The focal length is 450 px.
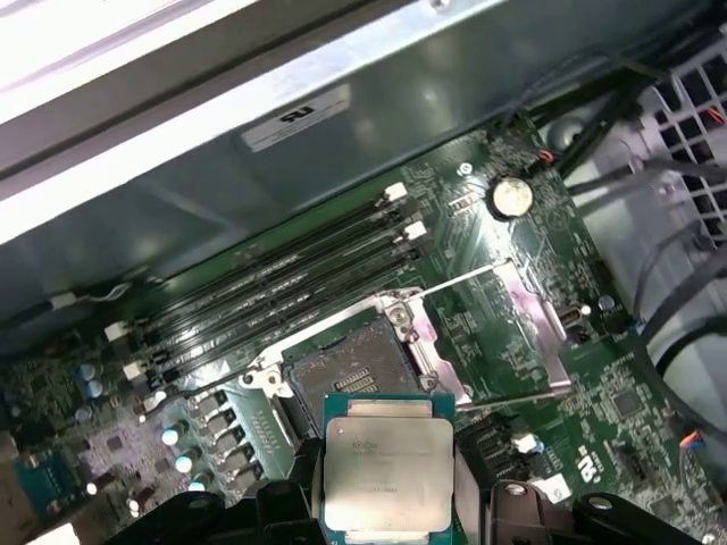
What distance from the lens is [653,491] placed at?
233mm

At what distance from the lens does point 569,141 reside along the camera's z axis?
25.0 cm

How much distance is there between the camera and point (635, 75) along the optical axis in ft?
0.778

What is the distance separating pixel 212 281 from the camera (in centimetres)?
22.7

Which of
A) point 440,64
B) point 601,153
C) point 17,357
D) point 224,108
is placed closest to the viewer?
point 224,108

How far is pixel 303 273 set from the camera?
0.228 meters

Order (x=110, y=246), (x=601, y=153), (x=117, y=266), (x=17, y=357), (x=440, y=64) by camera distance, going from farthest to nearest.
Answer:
(x=601, y=153)
(x=17, y=357)
(x=117, y=266)
(x=110, y=246)
(x=440, y=64)

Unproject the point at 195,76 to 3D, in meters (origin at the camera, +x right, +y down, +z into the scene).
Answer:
(-0.029, -0.035, 0.078)

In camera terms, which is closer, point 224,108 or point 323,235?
point 224,108

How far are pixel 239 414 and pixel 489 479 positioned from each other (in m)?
0.149

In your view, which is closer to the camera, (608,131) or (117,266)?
(117,266)

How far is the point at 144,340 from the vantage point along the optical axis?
0.217 m

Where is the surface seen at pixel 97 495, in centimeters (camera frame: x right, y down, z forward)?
(-13.2, 10.8, 22.2)

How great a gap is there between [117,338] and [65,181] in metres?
0.157

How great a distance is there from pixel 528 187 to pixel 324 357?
0.134 meters

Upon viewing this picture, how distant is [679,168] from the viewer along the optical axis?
0.236 metres

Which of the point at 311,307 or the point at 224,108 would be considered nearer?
the point at 224,108

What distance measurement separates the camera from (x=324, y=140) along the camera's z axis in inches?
5.76

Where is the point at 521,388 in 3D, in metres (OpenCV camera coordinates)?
(0.083, 0.057, 0.233)

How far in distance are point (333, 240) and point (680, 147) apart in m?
0.189

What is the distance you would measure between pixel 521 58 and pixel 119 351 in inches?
8.40

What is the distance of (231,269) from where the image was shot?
0.748 feet

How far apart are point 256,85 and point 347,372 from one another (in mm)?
170
